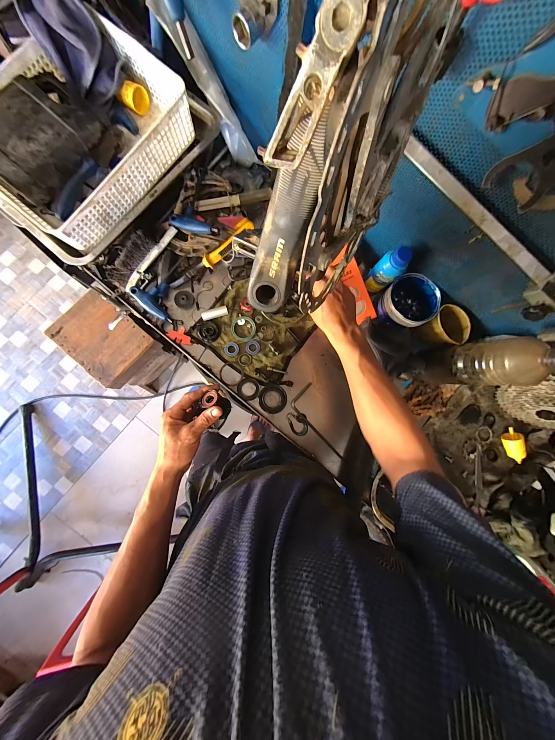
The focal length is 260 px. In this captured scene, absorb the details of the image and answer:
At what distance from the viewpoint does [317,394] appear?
1.873 feet

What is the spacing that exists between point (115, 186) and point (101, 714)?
0.602 meters

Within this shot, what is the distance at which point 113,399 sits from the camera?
4.264ft

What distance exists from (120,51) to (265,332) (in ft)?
1.760

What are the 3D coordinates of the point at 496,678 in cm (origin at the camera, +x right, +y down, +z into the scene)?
(13.3, 18.8, 15.6)

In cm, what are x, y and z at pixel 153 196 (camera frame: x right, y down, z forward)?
(-22.6, -31.5, 46.6)

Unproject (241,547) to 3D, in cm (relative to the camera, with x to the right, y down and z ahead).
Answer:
(-3.7, 18.2, 26.2)

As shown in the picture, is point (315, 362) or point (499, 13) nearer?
point (499, 13)

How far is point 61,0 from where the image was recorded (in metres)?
0.393

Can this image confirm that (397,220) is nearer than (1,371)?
Yes

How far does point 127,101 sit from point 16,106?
6.52 inches

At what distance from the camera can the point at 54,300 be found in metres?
1.316

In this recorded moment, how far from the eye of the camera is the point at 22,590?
45.41 inches

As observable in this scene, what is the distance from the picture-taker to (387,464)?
390 millimetres

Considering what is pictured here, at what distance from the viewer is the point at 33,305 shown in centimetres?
128.7

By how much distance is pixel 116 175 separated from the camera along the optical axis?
1.349 ft

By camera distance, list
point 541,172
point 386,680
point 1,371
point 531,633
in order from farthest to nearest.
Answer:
point 1,371 > point 541,172 > point 531,633 > point 386,680

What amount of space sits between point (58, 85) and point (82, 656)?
0.852 meters

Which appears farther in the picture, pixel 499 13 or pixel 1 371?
pixel 1 371

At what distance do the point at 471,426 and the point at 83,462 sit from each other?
1.595m

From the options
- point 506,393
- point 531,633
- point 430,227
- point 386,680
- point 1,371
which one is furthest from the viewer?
point 1,371

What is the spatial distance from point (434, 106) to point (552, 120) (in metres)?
0.119

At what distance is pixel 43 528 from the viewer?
1.190m
